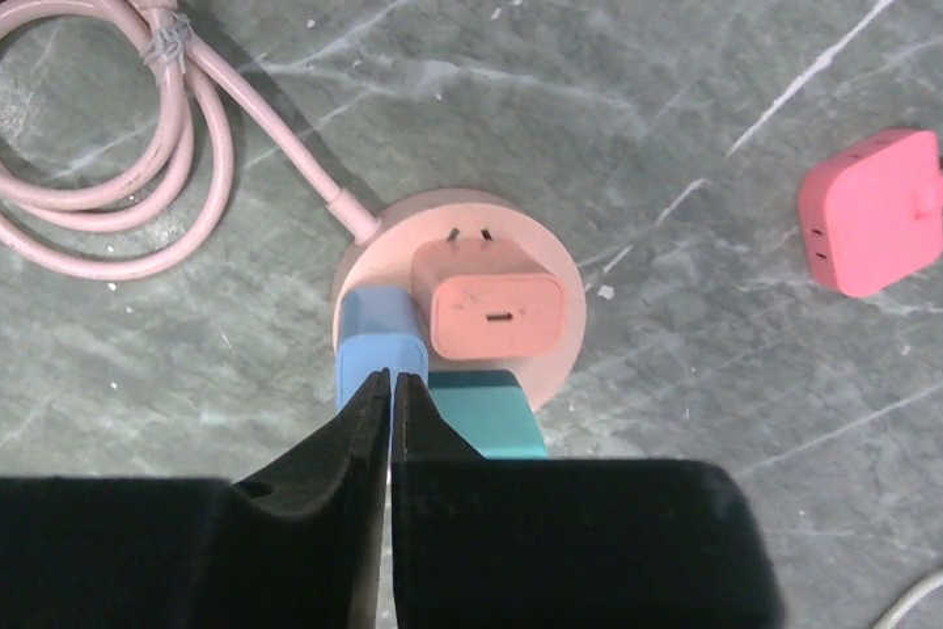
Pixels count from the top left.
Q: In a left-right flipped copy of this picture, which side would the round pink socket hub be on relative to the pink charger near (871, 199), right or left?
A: right
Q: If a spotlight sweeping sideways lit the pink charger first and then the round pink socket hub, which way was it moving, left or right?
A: left
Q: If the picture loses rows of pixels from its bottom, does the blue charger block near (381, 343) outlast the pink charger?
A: no
